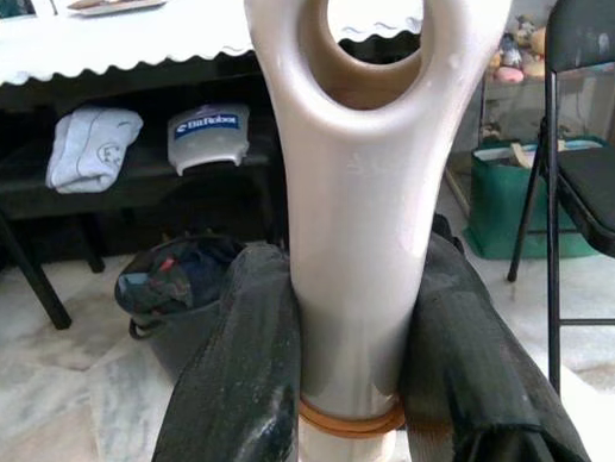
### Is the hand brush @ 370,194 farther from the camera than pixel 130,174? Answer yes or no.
No.

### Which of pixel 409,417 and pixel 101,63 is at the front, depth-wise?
Pixel 409,417.

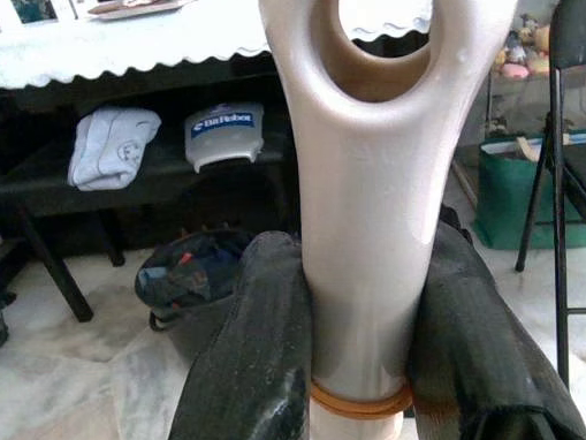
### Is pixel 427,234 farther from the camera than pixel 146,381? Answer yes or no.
No.

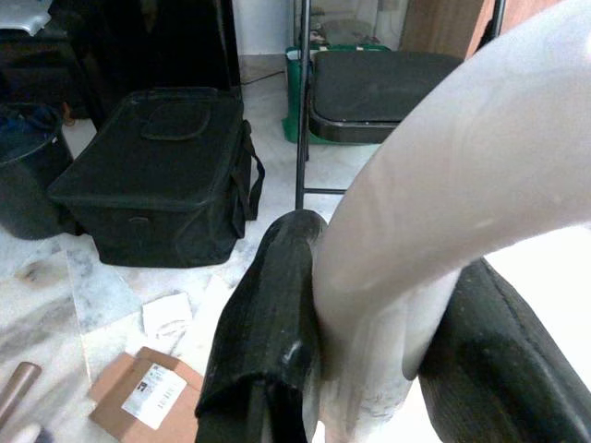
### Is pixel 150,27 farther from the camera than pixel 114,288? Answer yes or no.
Yes.

